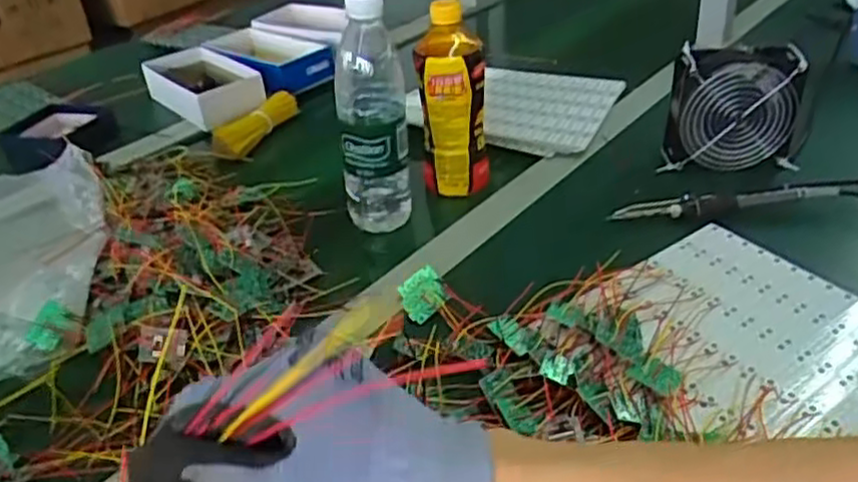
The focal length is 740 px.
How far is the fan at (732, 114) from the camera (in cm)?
76.7
